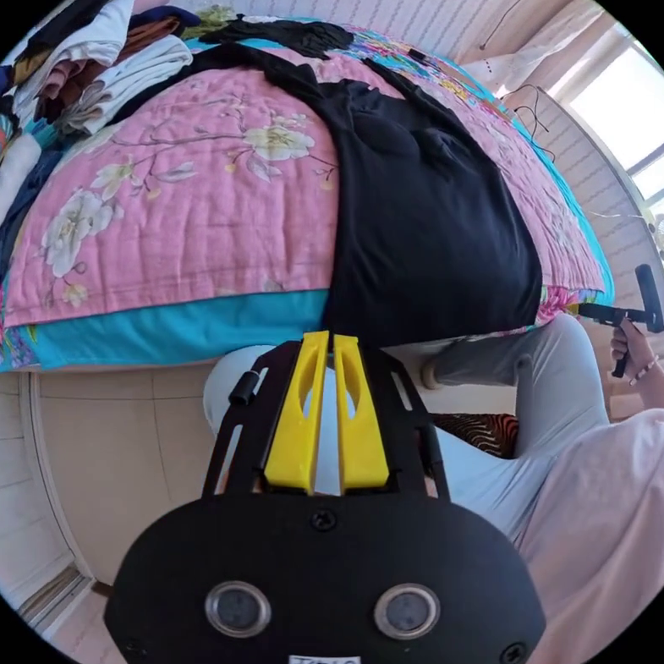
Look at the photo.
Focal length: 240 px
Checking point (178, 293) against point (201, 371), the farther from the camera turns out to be point (201, 371).
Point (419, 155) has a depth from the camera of 385 millimeters.
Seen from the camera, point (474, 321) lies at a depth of 408 millimeters.
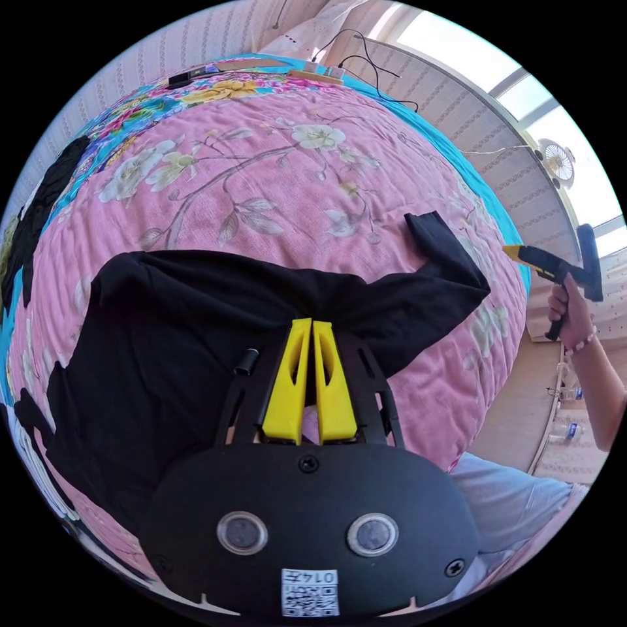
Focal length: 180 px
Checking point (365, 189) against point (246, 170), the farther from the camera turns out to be point (365, 189).
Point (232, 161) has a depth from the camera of 254 millimeters.
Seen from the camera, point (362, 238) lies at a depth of 312 millimeters.
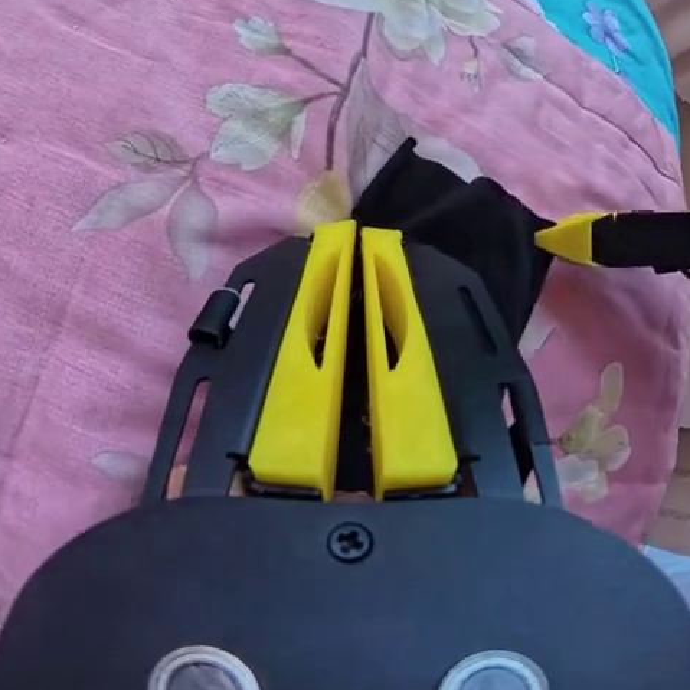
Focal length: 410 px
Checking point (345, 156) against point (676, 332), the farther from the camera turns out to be point (676, 332).
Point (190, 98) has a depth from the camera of 229 millimeters.
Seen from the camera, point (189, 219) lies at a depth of 234 millimeters.
